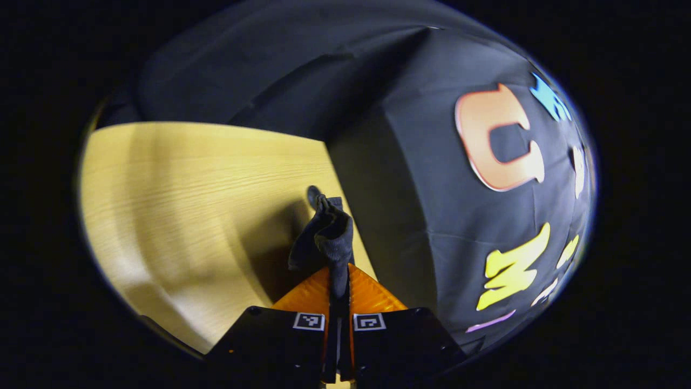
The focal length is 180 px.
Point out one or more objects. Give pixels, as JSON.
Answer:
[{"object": "tabletop", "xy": [189, 183]}, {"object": "cuffs", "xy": [329, 232]}]

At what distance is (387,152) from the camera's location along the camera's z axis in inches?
14.39

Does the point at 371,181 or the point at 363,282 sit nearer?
the point at 363,282

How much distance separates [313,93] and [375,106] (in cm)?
19.0

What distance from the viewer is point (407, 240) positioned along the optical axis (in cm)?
40.4

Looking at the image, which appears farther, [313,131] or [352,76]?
[313,131]

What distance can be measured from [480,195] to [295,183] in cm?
40.9

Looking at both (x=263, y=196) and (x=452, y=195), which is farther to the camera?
(x=452, y=195)

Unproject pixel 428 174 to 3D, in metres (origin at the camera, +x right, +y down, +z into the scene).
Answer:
(0.185, -0.060, 0.344)

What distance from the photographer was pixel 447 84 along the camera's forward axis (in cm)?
26.5

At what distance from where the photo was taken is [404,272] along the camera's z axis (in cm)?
43.4

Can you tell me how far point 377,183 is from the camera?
40.3 cm

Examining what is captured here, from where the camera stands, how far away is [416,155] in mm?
342

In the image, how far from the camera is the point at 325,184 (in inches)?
15.58

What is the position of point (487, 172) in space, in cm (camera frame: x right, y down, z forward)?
(33.5, -7.0, 29.8)

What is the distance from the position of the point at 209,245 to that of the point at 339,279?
137 millimetres

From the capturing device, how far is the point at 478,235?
33.4 centimetres

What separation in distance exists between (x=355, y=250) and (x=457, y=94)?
0.516 metres
